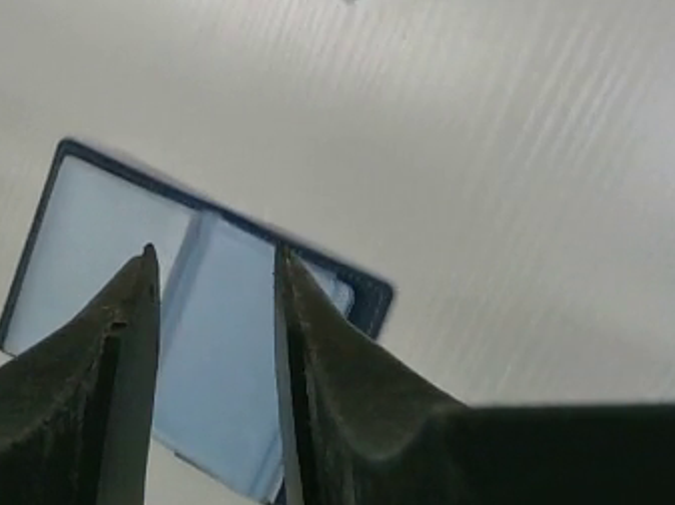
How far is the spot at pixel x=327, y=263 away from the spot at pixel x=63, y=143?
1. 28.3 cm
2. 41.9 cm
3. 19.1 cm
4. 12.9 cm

4

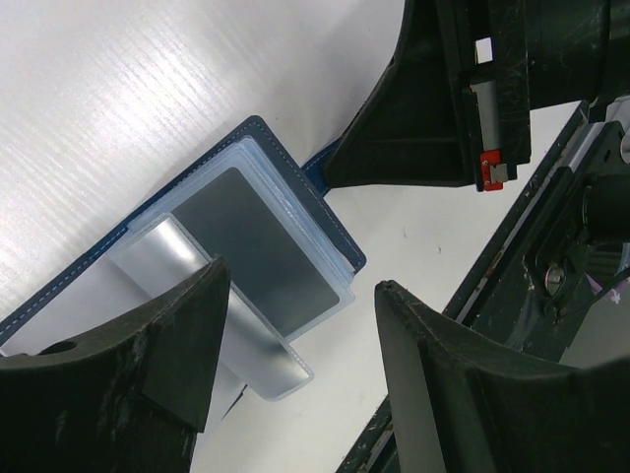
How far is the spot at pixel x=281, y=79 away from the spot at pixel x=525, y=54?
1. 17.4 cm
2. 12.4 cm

2

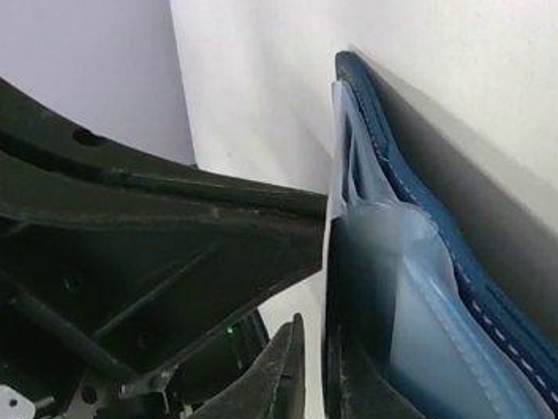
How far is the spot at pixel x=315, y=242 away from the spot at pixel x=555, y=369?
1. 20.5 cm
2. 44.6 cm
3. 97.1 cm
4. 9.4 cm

4

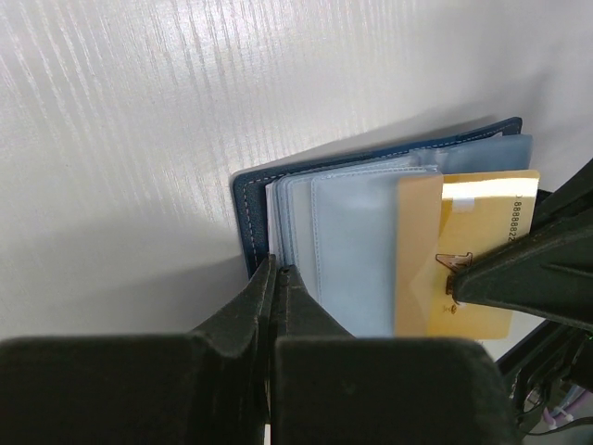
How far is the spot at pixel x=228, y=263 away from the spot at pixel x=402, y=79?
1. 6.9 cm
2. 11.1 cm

2

